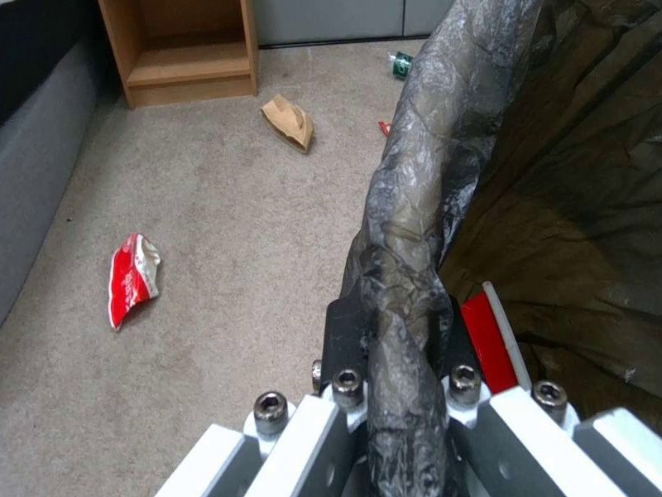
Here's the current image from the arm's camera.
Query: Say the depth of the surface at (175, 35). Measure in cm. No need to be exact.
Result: It's roughly 145 cm from the lens.
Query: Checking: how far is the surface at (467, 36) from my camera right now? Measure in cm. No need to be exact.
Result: About 14 cm.
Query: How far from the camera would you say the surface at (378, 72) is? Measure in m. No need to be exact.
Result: Its depth is about 1.38 m.
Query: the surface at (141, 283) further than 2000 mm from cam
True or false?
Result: false
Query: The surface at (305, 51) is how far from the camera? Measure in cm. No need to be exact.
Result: Roughly 149 cm from the viewpoint.
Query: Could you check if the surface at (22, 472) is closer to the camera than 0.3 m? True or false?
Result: false
